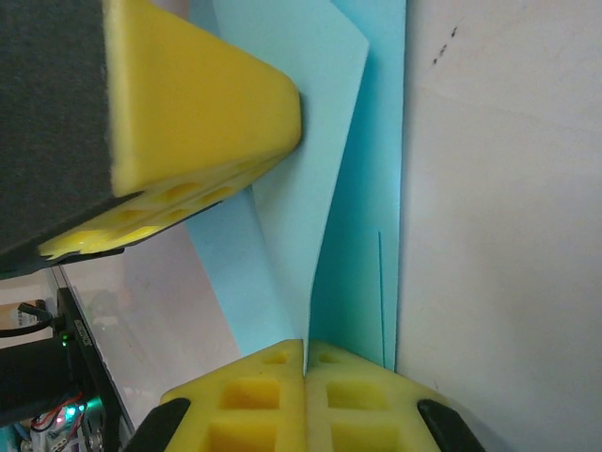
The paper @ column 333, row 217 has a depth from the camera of 0.089 m.
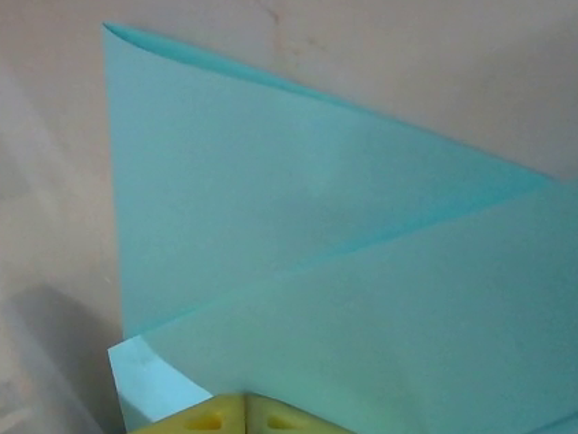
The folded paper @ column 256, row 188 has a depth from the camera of 0.076 m.
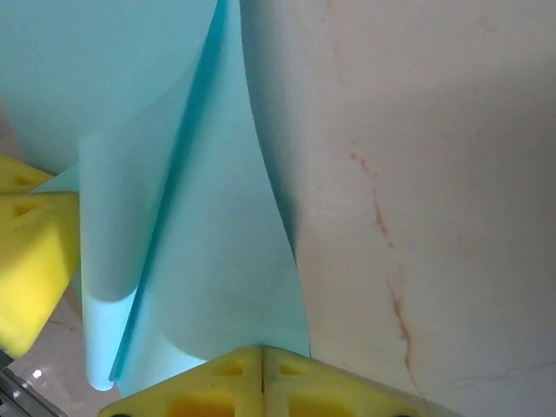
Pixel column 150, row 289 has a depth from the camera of 0.105 m.
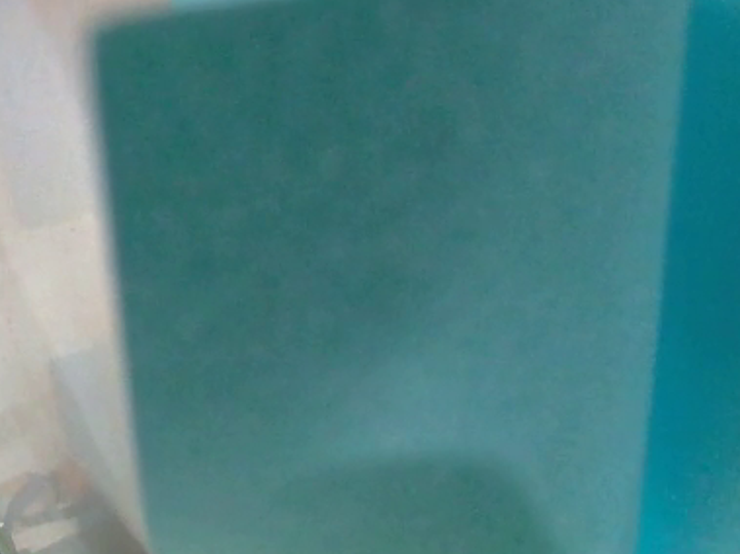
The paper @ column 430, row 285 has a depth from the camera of 0.057 m.
